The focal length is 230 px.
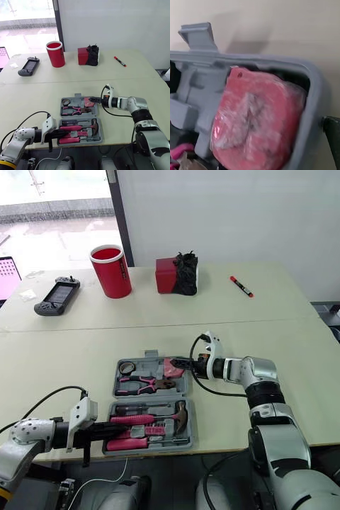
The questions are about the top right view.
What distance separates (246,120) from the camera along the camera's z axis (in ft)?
0.379

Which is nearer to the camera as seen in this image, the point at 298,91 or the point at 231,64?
the point at 298,91

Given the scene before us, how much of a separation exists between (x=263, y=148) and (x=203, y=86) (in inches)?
3.86

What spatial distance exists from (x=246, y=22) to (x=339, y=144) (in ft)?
0.408

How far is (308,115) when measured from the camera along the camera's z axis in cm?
10.0

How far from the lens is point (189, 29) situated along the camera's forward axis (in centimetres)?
17.5

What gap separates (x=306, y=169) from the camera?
104 millimetres

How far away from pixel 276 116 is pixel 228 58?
61 mm

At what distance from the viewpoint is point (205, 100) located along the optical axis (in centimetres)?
17.7

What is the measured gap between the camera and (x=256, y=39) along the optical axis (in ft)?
0.561

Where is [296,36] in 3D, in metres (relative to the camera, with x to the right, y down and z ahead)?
(0.025, -0.029, 0.144)

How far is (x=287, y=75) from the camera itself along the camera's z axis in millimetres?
119

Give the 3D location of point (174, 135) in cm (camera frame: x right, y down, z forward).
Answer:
(-6.1, 3.9, 16.7)

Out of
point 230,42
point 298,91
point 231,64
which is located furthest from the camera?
point 230,42

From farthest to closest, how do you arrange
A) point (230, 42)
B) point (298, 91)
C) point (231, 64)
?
point (230, 42) → point (231, 64) → point (298, 91)

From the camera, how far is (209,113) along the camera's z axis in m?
0.163

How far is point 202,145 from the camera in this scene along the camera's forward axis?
15.3cm

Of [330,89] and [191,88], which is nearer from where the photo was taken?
[330,89]

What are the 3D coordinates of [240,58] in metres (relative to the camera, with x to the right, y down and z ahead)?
(-0.009, -0.016, 0.140)

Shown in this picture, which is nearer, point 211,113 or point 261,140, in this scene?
point 261,140

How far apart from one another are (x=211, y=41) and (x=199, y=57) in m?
0.017

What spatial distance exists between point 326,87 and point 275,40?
0.062 meters
